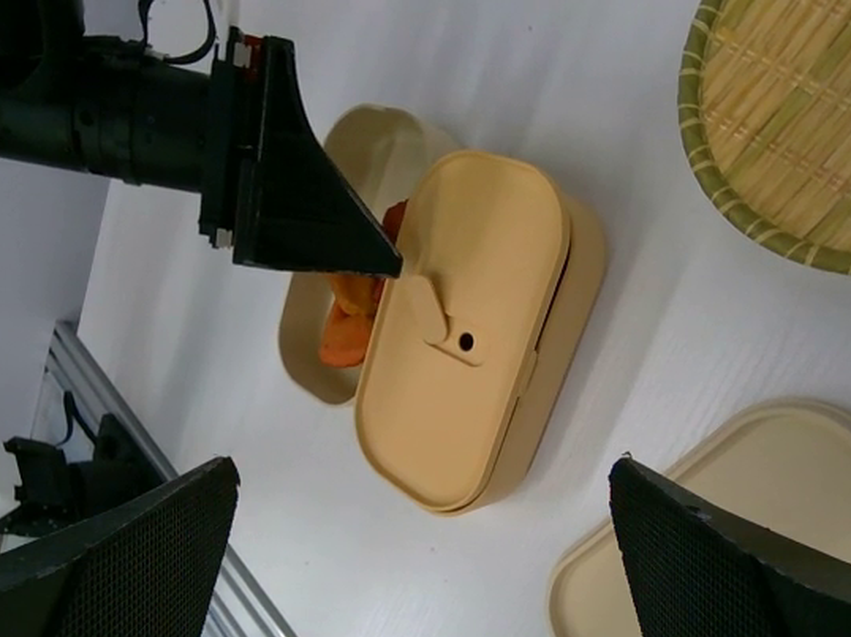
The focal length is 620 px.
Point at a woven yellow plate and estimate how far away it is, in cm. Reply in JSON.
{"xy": [809, 98], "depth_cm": 25.6}
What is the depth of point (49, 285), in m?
0.802
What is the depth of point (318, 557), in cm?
48.0
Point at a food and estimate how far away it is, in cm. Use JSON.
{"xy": [356, 293], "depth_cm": 41.2}
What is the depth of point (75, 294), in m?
0.829
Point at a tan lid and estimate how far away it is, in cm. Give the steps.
Pixel: (483, 244)
Opposite edges: (407, 493), (509, 159)
Apparent size = sqrt((509 - 407)**2 + (493 - 159)**2) = 349 px
Actual size ~ 18.8 cm
Depth = focal length * actual size / apparent size = 620 * 18.8 / 349 = 33.4 cm
